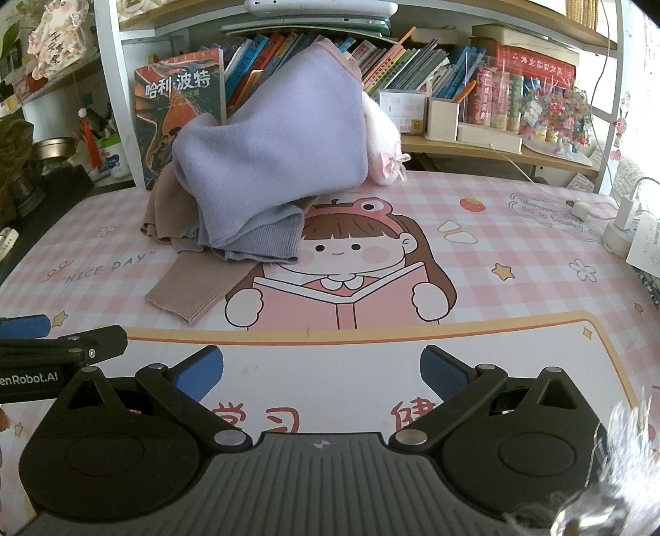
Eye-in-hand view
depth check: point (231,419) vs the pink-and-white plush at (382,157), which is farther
It would be the pink-and-white plush at (382,157).
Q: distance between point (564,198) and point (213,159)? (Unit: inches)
It comes to 21.5 in.
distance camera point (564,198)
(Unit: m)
0.398 m.
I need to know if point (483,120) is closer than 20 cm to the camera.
No
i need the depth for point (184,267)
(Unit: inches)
12.0 in or so.
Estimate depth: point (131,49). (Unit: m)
0.389 m from the camera.
